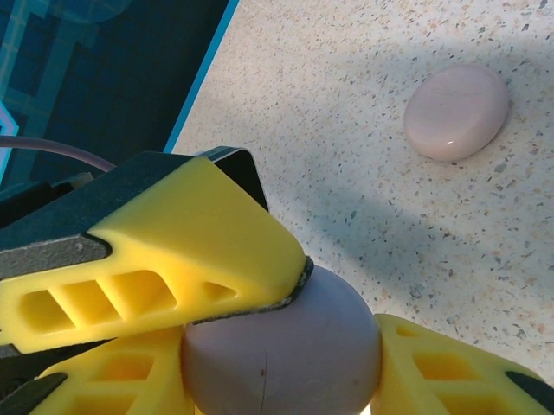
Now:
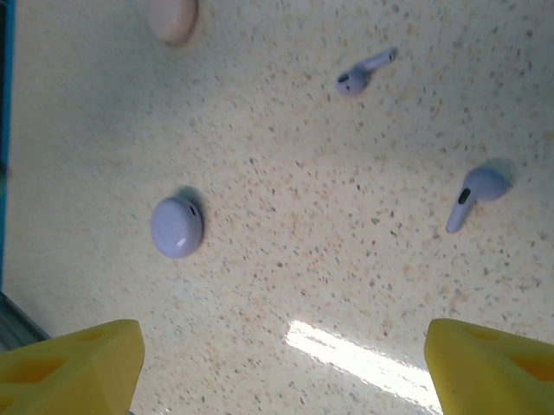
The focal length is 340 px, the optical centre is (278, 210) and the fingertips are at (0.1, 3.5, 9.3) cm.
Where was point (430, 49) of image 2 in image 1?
out of view
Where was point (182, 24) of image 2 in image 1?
[469, 145]
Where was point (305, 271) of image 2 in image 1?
out of view
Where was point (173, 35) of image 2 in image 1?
[443, 154]
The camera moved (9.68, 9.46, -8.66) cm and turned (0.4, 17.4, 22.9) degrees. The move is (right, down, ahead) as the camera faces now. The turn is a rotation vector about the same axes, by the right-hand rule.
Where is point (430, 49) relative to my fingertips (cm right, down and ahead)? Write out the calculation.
Match in image 1: out of view, so can't triangulate
Depth by eye ≈ 16.8 cm
Right of the camera ≈ 7.6 cm
Down from the camera ≈ -8.1 cm
From the fingertips = (right, down, depth) − fingertips = (7.6, -8.1, 16.8) − (0.1, 3.5, 9.3) = (7.5, -11.6, 7.5) cm
Is that point where the fingertips would close? no
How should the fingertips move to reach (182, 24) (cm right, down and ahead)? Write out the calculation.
Match in image 1: (469, 145)
Lens distortion: small
With the camera's turn undone = (469, 145) rotated by (-0.4, -17.4, -22.9) degrees = (318, 110)
Parallax in x = 318 − 182 = 136 px
Pixels from centre = 318 − 278 = 40 px
Depth = (focal length × move right − pixels from centre × move ahead) ÷ parallax = (340 × 9.68 − 40 × (-8.66)) ÷ 136 = (3291.2 − (-346.4)) ÷ 136 = 3637.6 ÷ 136 = 26.7 cm
Right of the camera ≈ -7.7 cm
Down from the camera ≈ -14.8 cm
From the fingertips = (right, down, depth) − fingertips = (-7.7, -14.8, 26.7) − (0.1, 3.5, 9.3) = (-7.8, -18.3, 17.4) cm
Is that point where the fingertips would close? no
